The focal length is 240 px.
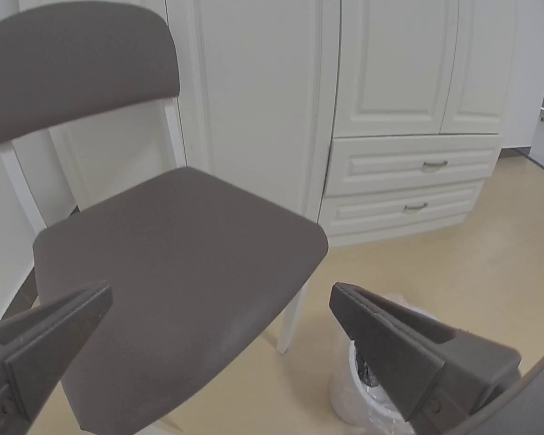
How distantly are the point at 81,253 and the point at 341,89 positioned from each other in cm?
65.9

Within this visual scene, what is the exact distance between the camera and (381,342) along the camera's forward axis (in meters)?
0.070

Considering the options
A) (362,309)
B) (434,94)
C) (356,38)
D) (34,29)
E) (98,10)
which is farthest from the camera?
(434,94)

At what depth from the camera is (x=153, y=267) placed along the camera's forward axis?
0.969 ft

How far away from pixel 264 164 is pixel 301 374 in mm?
567

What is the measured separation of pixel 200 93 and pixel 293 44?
0.251 meters

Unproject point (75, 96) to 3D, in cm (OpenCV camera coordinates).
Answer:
(-31.5, -18.8, 27.5)

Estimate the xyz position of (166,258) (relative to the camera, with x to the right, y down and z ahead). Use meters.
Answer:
(-0.140, 0.060, 0.311)

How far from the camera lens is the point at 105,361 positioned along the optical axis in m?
0.193

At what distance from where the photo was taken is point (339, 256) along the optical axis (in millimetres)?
924

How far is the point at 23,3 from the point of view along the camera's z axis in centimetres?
22.5

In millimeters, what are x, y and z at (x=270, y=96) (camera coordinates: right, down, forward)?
(4, -289, 543)

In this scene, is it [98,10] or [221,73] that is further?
[221,73]

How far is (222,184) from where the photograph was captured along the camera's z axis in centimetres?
46.7

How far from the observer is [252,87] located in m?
0.519

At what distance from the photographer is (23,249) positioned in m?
0.559

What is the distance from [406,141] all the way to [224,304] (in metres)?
0.696

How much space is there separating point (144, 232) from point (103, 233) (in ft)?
0.241

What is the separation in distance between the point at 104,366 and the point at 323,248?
30.4 cm

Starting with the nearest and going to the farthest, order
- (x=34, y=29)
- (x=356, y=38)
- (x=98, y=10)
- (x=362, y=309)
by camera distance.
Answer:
(x=362, y=309) < (x=34, y=29) < (x=98, y=10) < (x=356, y=38)

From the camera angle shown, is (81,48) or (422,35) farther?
(422,35)

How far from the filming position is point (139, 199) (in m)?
0.406

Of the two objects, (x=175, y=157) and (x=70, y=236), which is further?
(x=175, y=157)
